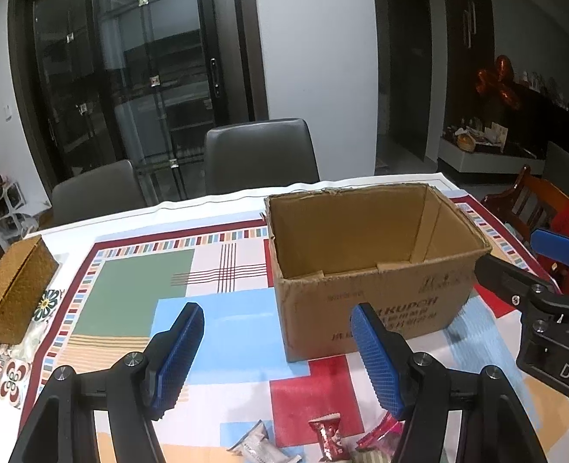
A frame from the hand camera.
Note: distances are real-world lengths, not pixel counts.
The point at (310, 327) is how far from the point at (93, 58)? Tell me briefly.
168 centimeters
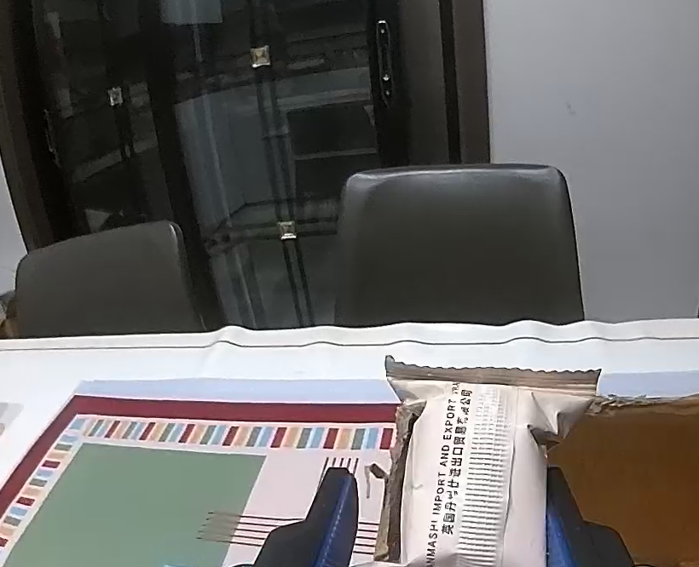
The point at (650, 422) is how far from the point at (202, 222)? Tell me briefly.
154 centimeters
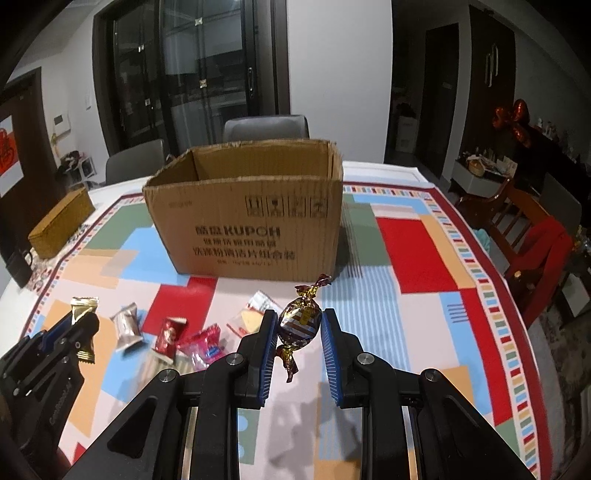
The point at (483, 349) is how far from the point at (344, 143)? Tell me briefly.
132 centimeters
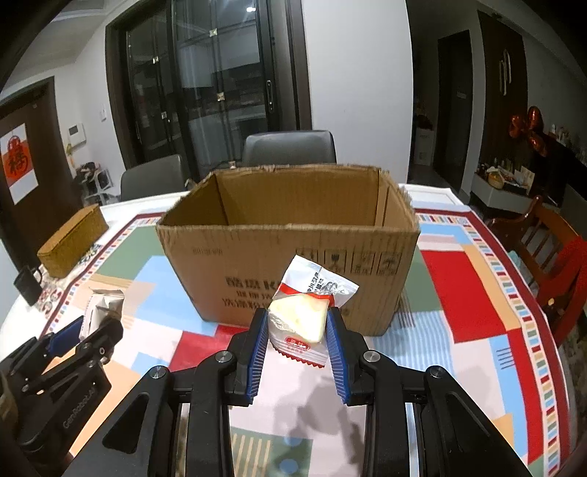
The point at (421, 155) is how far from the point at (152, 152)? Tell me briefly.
341 centimeters
